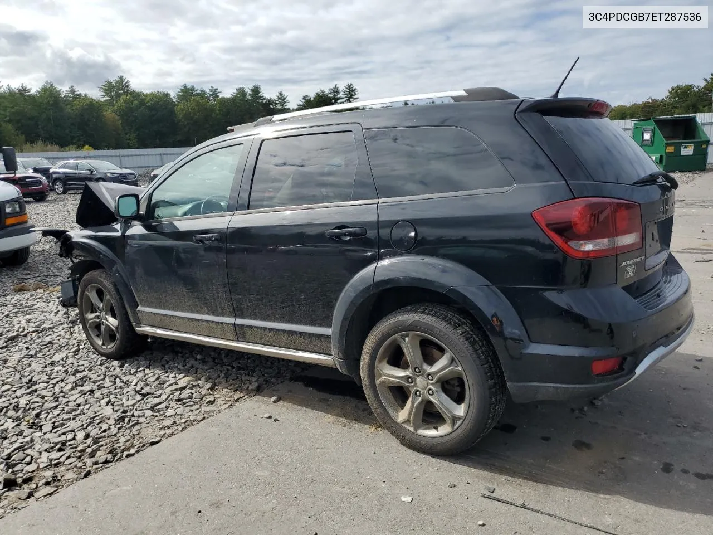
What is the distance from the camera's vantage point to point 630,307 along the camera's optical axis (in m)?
2.79

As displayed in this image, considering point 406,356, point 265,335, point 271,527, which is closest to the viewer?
point 271,527

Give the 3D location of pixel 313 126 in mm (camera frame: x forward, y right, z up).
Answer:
(3678, -271, 900)

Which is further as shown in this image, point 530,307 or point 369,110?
point 369,110

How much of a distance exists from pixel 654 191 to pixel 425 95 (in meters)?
1.37

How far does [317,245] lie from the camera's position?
3439mm

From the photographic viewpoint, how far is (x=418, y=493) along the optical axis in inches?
113

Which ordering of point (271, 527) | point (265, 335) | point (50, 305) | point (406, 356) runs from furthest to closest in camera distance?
point (50, 305), point (265, 335), point (406, 356), point (271, 527)

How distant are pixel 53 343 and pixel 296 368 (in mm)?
2518

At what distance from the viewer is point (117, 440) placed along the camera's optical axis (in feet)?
11.7

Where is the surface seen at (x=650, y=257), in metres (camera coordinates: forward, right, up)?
(3.06, 1.56, 0.05)

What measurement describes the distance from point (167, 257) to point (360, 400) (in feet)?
5.80

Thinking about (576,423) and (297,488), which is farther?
(576,423)

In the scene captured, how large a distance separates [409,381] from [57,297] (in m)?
5.73

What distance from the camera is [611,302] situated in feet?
8.98

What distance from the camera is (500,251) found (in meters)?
2.83

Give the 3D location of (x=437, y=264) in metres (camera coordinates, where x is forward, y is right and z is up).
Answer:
(2.99, 0.42, 0.02)

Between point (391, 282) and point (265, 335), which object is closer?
point (391, 282)

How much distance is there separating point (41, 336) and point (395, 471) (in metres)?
4.22

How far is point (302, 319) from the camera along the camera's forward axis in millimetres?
3633

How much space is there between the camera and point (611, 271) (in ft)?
9.06

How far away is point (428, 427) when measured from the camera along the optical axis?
10.6ft

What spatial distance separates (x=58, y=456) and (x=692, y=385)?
4.09m
